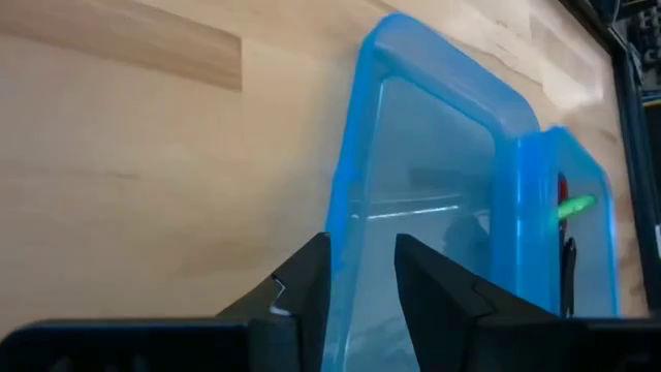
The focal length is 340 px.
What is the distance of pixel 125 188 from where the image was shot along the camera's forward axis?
100 millimetres

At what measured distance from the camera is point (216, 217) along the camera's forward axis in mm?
117

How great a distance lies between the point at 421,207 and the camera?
0.185m

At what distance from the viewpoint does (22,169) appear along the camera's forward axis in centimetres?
8.5

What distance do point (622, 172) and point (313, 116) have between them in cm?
58.2

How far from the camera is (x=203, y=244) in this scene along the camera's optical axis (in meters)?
0.113

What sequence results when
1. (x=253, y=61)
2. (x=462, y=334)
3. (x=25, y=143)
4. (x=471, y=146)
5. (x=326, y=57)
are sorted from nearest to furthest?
(x=462, y=334) → (x=25, y=143) → (x=253, y=61) → (x=326, y=57) → (x=471, y=146)

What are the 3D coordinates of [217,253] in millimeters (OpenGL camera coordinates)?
(-40, -22, -115)

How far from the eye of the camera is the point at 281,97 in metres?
0.142

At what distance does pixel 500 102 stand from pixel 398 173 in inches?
5.15

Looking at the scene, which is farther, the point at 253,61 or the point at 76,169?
the point at 253,61

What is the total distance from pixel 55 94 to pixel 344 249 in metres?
0.113

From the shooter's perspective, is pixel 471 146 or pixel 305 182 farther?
pixel 471 146

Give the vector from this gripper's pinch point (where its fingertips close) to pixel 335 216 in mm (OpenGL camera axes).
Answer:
(-9, 7, -39)

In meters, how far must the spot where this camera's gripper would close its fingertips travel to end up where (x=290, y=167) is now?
0.050

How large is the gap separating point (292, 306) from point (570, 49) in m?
0.545

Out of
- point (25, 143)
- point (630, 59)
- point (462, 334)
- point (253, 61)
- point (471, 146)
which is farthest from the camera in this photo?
point (630, 59)

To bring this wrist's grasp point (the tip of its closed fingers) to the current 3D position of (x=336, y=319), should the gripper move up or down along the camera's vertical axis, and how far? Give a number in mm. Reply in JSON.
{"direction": "down", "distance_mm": 36}

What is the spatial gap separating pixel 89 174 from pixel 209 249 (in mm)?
42

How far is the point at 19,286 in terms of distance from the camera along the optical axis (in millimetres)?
82

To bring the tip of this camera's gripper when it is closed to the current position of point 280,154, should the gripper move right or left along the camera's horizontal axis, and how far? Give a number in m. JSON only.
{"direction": "left", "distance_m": 0.032}

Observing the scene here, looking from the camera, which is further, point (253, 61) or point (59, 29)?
point (253, 61)

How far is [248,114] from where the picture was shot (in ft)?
0.428

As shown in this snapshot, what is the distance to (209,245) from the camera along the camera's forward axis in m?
0.114

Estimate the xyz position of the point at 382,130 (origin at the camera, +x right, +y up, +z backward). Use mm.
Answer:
(26, 30, -174)

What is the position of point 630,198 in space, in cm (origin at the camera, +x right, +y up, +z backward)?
(45.9, -1.6, -51.1)

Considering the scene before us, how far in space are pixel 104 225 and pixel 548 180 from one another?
0.233 meters
